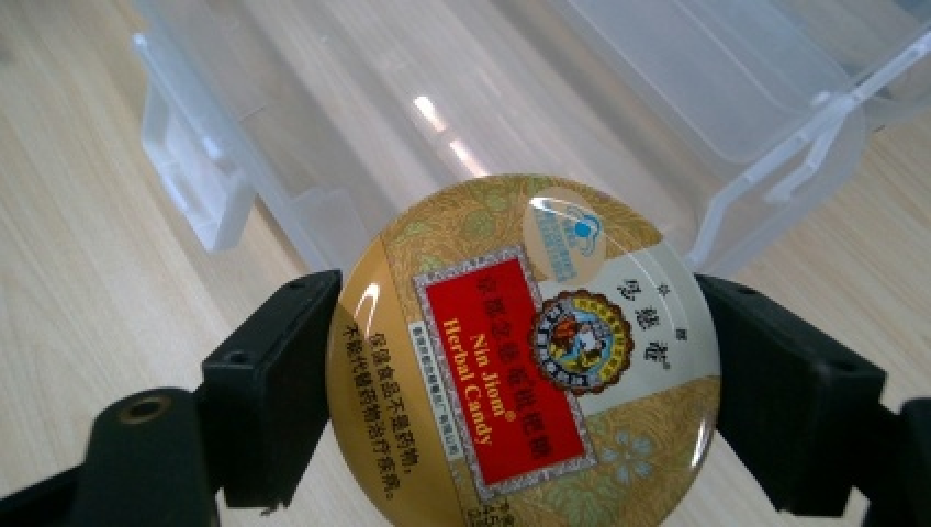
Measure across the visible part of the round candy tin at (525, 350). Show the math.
Real span ≈ 6.6 cm
Edge pixels: (330, 350), (716, 350)
Apparent span = 716 − 330 = 386 px
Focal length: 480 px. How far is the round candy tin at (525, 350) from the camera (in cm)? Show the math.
Depth = focal length × real span ÷ apparent span = 480 × 6.6 ÷ 386 = 8.2 cm
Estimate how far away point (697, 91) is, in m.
0.285
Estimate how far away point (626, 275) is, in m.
0.081
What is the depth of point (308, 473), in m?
0.221
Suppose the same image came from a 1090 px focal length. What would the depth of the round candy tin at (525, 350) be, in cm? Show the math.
Depth = focal length × real span ÷ apparent span = 1090 × 6.6 ÷ 386 = 18.6 cm
